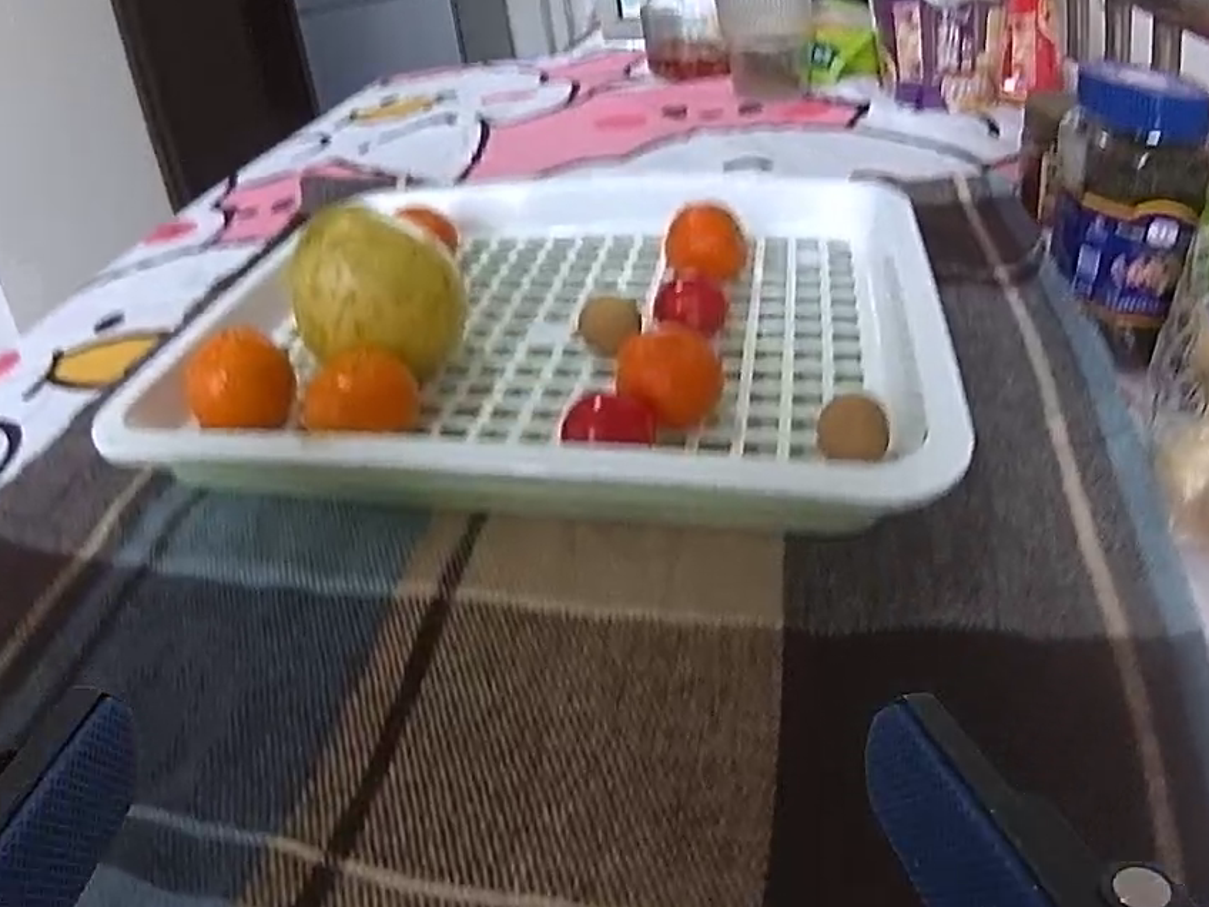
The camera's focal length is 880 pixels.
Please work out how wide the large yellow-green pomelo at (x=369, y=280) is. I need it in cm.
Just about 7.0 centimeters.

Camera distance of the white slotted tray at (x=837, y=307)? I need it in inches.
The camera is 14.0 inches from the white slotted tray at (x=837, y=307).

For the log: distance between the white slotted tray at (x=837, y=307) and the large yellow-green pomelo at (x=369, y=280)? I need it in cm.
Close to 19.7 centimeters.

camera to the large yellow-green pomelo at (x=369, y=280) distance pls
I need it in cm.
Looks like 31.9 centimeters.

